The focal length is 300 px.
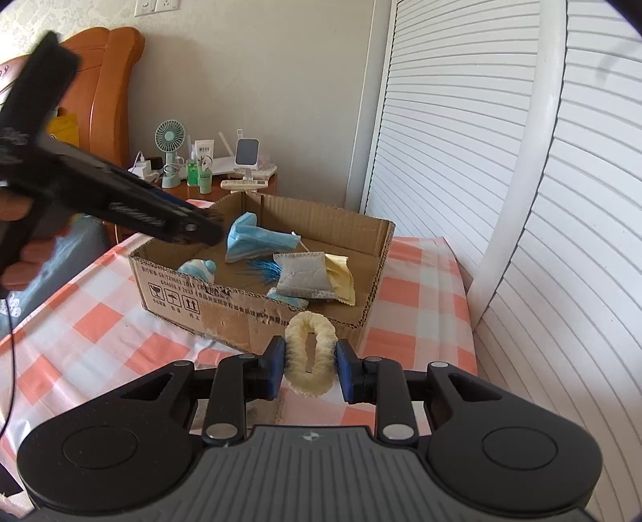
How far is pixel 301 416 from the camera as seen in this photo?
0.24 m

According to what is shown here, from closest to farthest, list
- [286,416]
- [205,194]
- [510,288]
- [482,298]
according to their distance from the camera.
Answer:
1. [286,416]
2. [510,288]
3. [482,298]
4. [205,194]

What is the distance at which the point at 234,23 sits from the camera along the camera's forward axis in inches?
27.63

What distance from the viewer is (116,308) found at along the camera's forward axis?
31.4 centimetres

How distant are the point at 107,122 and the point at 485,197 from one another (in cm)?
99.9

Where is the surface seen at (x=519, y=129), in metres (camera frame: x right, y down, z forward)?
(0.298, -0.210, 0.319)

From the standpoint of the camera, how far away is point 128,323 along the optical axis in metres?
0.30

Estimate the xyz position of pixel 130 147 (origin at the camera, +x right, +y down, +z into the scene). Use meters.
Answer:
(-0.676, -0.468, 0.887)

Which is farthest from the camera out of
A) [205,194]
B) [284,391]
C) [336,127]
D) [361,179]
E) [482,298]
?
[361,179]

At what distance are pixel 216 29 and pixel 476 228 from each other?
0.98m

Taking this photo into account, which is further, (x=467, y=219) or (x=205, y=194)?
(x=205, y=194)

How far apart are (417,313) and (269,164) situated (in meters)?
0.78

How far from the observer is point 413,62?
621 millimetres

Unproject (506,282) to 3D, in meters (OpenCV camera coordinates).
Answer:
(0.255, 0.010, 0.337)

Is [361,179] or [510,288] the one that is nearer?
[510,288]

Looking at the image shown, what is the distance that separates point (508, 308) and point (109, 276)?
552 millimetres

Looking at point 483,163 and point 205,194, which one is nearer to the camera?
point 483,163

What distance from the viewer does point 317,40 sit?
773 mm

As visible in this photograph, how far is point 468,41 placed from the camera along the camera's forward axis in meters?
0.38

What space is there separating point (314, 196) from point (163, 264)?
0.86 meters

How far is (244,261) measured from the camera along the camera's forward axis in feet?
1.28

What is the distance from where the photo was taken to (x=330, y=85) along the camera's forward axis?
874 millimetres

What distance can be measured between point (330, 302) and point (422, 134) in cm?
52.8
